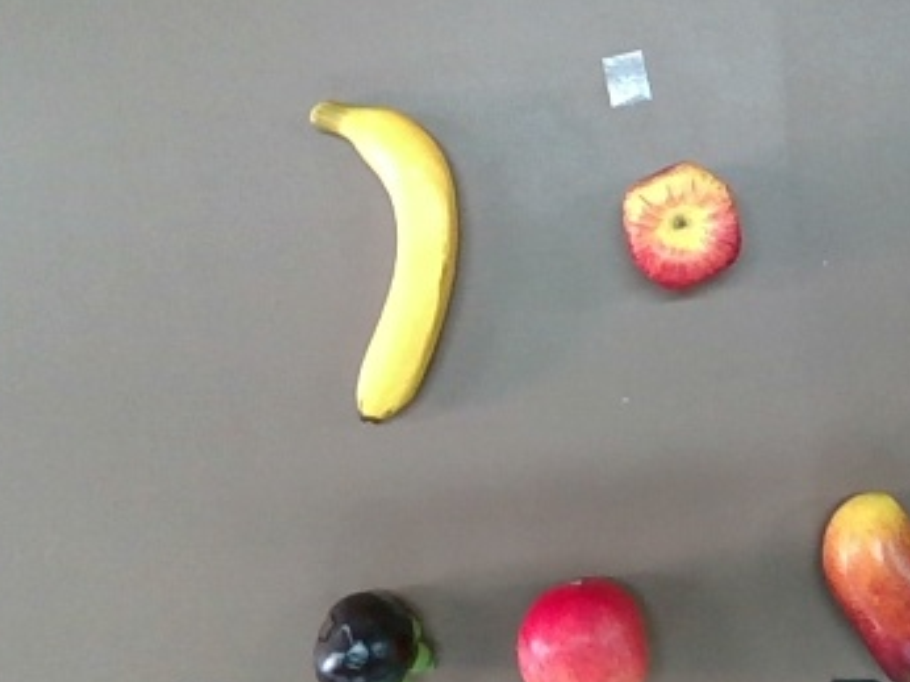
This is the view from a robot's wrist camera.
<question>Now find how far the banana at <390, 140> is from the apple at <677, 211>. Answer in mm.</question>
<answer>Close to 172 mm.</answer>
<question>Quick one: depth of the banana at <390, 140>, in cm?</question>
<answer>The depth is 58.7 cm.</answer>
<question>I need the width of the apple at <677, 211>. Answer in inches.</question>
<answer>My estimate is 2.4 in.</answer>
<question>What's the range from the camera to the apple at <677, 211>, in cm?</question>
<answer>That's 55.3 cm.</answer>
